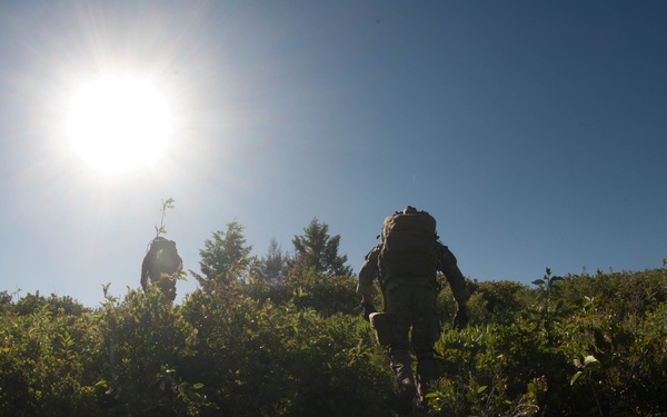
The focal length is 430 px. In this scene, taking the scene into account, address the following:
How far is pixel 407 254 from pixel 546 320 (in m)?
1.57

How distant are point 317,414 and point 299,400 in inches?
13.6

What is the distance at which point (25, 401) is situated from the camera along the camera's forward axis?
2943 mm

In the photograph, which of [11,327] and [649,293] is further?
[649,293]

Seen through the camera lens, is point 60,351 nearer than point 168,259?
Yes

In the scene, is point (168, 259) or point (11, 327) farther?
point (168, 259)

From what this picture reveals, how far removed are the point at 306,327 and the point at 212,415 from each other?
130cm

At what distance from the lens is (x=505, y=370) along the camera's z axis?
3.40 meters

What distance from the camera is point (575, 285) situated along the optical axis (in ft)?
29.3

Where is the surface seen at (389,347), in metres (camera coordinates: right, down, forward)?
(0.59, 1.46, 4.49)

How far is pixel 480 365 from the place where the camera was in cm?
346

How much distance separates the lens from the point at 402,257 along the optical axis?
480 cm

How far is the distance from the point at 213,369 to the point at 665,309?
213 inches

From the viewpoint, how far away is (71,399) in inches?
116

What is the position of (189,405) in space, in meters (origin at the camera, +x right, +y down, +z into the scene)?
(-1.01, 1.38, 2.99)

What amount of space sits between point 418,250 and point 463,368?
4.65 feet

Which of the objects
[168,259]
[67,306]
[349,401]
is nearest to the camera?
[349,401]

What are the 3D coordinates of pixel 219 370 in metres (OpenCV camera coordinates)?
(-0.97, 1.38, 3.63)

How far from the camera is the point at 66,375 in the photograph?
327 cm

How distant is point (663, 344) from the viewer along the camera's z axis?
3.16 m

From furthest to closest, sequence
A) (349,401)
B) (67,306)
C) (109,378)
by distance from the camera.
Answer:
(67,306) > (349,401) > (109,378)

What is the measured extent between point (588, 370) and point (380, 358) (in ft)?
6.73

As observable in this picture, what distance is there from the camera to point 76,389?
299 cm
